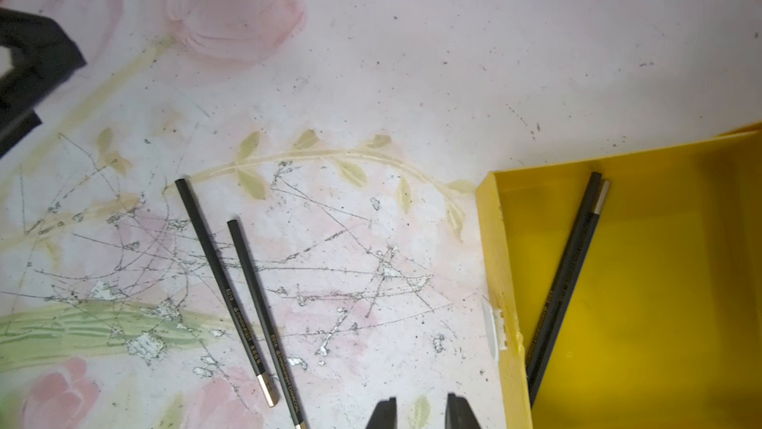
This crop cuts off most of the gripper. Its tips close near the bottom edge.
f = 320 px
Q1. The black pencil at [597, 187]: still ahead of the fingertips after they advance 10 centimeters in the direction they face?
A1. Yes.

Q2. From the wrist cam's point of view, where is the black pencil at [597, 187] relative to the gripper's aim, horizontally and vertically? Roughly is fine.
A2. Right 13 centimeters, up 1 centimeter.

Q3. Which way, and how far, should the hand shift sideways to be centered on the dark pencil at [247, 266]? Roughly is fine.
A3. Left 13 centimeters.

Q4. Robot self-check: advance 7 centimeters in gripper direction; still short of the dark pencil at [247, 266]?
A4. Yes.

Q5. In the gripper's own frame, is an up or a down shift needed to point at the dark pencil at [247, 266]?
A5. The gripper should go down.

